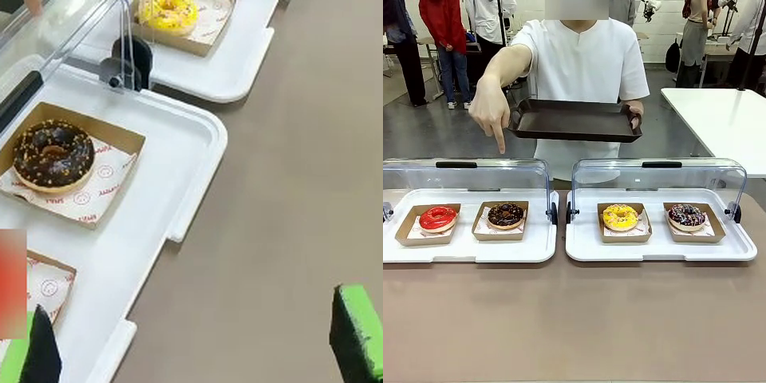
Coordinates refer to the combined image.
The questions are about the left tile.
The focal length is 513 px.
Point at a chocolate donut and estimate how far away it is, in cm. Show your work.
Location: (53, 153)
Edge pixels: (13, 154), (95, 154)
Span in the image = 95 − 13 = 82 px
Physical span ≈ 9.3 cm
Distance from the camera = focal length × physical span / span in the image = 513 × 9.3 / 82 = 58.2 cm
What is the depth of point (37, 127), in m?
0.58
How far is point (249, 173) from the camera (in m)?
0.60
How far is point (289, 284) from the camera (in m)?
0.51
